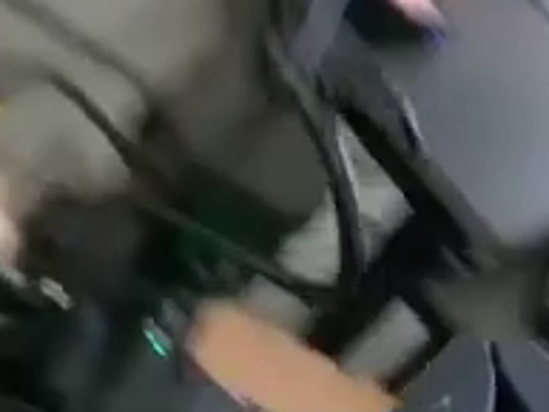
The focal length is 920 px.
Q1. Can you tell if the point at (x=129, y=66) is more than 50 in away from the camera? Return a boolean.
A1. true

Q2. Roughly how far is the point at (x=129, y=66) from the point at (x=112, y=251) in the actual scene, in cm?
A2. 220 cm

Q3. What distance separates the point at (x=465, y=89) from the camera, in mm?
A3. 1027 mm

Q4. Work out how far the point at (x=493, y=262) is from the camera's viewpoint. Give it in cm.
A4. 96 cm

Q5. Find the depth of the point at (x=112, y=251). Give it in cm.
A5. 35 cm

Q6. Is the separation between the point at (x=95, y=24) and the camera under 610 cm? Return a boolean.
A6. true

